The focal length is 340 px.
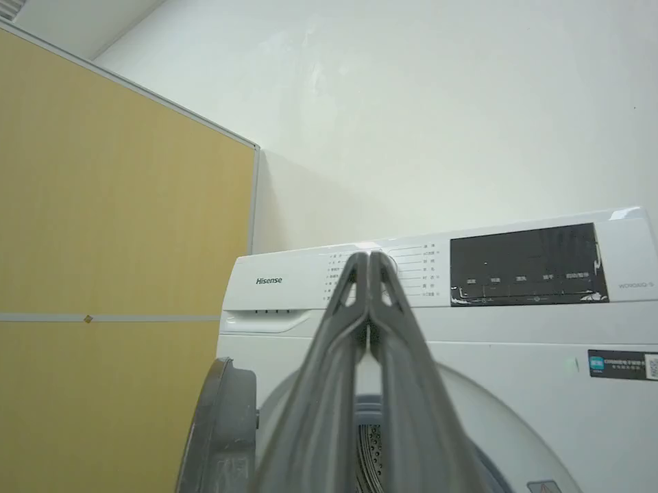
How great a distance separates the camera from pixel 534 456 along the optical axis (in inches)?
12.28

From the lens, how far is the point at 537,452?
312 mm

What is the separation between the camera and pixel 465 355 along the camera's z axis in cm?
35.2

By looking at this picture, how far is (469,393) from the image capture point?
1.178 ft

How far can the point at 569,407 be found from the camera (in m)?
0.291

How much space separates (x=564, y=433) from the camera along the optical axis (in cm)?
29.2

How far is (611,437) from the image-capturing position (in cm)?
26.9

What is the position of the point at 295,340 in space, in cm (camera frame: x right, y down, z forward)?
(-4.7, 13.3, 48.8)

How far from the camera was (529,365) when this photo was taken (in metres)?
0.312

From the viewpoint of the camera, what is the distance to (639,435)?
0.257 metres
